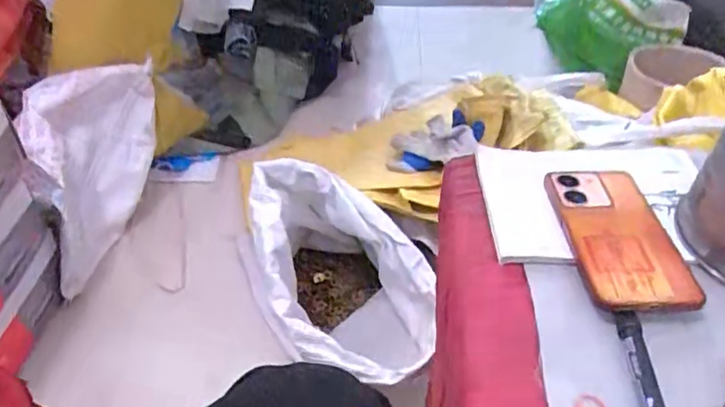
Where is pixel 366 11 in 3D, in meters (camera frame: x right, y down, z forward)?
(0.007, -0.476, 1.517)

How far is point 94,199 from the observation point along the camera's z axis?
0.998 m

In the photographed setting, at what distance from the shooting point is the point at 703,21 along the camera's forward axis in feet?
4.479

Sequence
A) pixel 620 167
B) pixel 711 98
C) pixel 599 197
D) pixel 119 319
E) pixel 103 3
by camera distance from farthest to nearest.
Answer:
pixel 103 3, pixel 119 319, pixel 711 98, pixel 620 167, pixel 599 197

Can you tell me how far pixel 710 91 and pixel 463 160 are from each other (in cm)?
44.3

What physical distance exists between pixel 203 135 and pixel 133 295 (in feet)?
1.262

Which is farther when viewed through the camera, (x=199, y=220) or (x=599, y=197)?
(x=199, y=220)

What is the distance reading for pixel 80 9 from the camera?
118.4 centimetres

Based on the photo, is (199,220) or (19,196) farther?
(199,220)

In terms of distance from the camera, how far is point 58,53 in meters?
1.335

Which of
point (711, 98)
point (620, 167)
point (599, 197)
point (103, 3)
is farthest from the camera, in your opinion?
point (103, 3)

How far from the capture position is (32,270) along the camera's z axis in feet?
2.896

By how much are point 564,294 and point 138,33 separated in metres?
0.991

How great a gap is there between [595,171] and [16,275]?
801 millimetres

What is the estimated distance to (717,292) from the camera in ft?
1.518

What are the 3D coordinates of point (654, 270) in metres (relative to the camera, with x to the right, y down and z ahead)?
(0.212, 0.049, 0.449)

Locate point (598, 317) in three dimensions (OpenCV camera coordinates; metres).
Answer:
(0.168, 0.082, 0.437)

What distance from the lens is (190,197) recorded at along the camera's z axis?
111.5 centimetres

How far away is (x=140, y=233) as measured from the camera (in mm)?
1041

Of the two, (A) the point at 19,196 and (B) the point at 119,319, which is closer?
(A) the point at 19,196

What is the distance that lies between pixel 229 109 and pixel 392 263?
0.601m

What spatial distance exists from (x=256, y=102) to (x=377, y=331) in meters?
0.507

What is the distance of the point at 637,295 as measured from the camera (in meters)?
0.436
